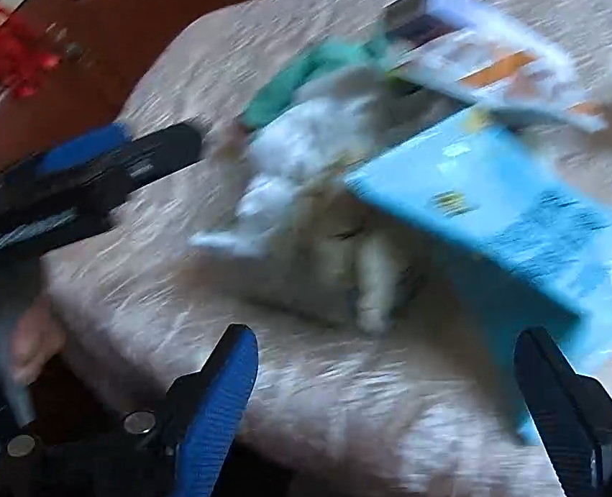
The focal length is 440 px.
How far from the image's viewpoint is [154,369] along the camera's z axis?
28.4cm

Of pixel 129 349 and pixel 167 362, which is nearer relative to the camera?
pixel 167 362

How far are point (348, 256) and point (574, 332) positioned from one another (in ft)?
0.332

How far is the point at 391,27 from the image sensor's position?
200mm

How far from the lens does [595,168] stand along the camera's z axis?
0.201 m

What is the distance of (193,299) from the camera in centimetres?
29.8

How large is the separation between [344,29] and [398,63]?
242 mm

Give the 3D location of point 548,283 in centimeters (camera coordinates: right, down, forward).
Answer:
(8.1, 1.3, 13.4)

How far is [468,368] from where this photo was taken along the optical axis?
18.2 centimetres

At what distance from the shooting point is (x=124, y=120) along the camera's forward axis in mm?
527

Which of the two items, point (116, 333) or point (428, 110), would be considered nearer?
point (428, 110)

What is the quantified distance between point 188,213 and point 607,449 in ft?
1.122

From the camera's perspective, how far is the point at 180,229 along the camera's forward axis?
0.355m

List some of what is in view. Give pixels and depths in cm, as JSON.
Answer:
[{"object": "blue box", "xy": [489, 212], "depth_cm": 15.3}]

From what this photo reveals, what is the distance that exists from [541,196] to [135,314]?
289mm

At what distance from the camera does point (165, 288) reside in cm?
32.1

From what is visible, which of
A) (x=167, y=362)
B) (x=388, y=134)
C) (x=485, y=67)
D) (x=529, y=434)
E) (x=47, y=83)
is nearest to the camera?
(x=529, y=434)

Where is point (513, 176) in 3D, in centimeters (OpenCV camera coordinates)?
(8.3, -2.8, 16.2)
